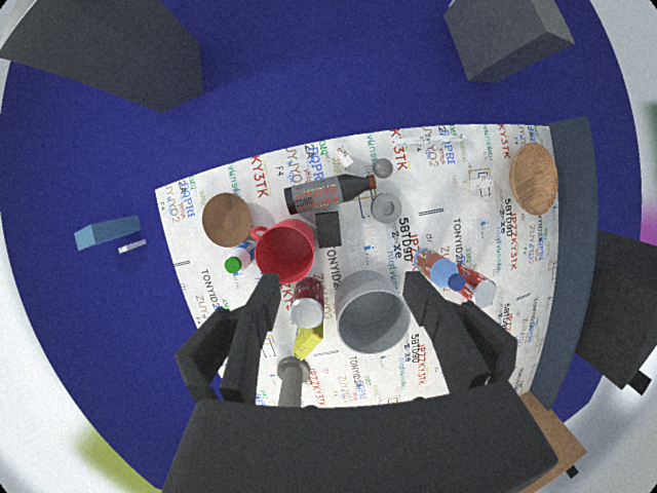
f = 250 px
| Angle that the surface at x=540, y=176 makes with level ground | 43° |
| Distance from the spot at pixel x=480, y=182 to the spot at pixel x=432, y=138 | 15 centimeters |
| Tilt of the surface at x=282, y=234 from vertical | 90° |
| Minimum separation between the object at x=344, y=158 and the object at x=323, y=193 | 1 centimeter |
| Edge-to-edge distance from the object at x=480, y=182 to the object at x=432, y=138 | 9 centimeters |
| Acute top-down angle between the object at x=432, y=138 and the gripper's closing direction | 10° |
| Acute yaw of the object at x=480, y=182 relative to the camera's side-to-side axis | 13° |
